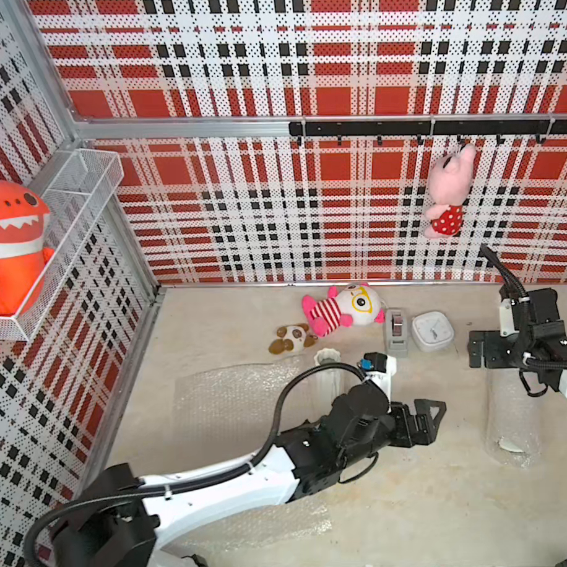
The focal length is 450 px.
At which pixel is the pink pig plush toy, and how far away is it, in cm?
(450, 178), 92.6 cm
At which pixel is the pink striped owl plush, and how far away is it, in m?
(357, 304), 1.090 m
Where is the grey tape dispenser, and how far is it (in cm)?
(398, 320), 109.0 cm
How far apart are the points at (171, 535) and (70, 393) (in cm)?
61.8
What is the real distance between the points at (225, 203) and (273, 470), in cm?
74.5
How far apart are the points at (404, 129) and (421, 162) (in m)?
0.116
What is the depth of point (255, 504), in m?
0.536
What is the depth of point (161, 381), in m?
1.053
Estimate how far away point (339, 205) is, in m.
1.098
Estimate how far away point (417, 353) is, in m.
1.111
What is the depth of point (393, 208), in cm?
111.2
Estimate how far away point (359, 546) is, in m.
0.820
